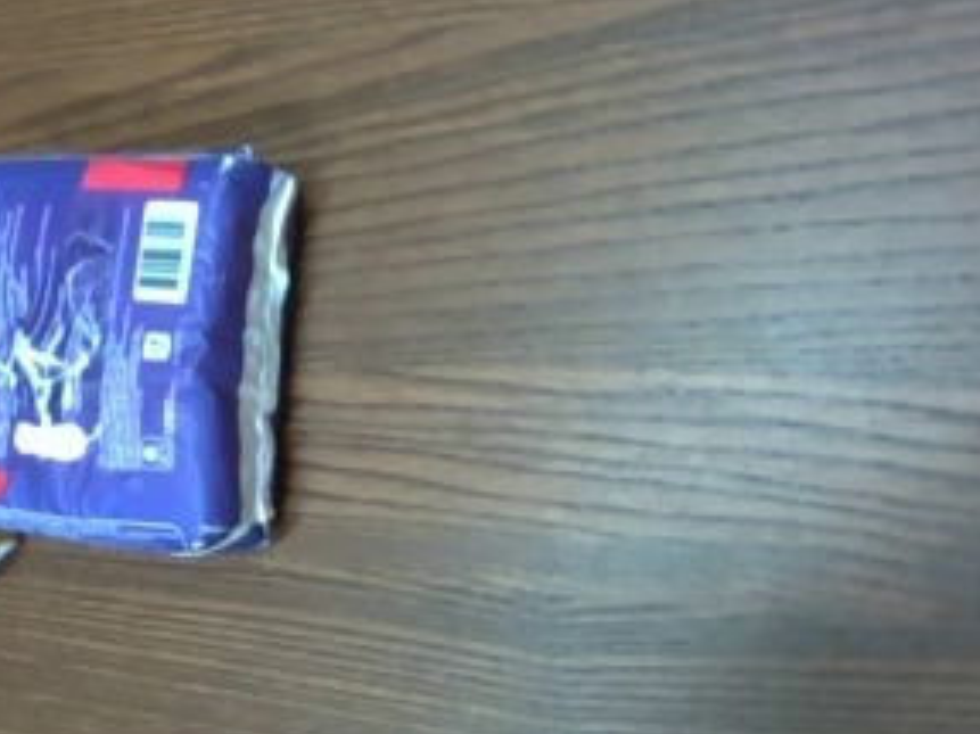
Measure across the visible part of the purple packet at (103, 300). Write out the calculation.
Actual size: about 12.7 cm
Edges: (86, 542), (114, 157)
Apparent size = sqrt((114 - 86)^2 + (542 - 157)^2) = 386 px
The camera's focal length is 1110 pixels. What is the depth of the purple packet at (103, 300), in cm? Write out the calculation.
Depth = focal length * actual size / apparent size = 1110 * 12.7 / 386 = 36.5 cm
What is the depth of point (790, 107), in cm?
34.2
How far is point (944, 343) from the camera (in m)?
0.32
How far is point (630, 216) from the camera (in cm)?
35.8
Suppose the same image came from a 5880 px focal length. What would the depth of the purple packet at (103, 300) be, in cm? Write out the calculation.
Depth = focal length * actual size / apparent size = 5880 * 12.7 / 386 = 193.5 cm
